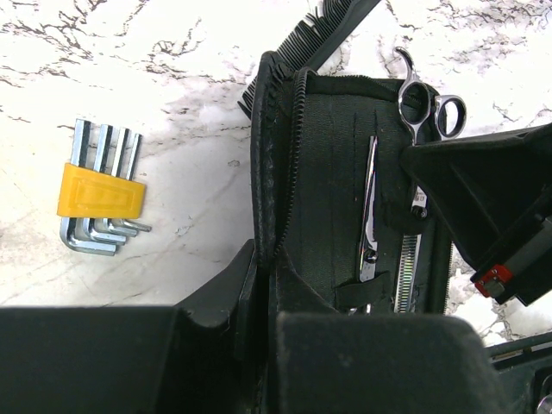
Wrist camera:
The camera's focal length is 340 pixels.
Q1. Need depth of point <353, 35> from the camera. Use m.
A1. 0.188 metres.

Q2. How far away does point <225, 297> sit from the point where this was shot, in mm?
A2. 85 millimetres.

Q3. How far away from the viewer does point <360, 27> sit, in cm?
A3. 18.8 centimetres.

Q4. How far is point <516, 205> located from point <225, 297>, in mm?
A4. 128 millimetres.

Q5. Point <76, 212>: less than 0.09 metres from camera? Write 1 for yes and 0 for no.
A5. 0

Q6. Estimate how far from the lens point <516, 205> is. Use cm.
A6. 14.0 centimetres.

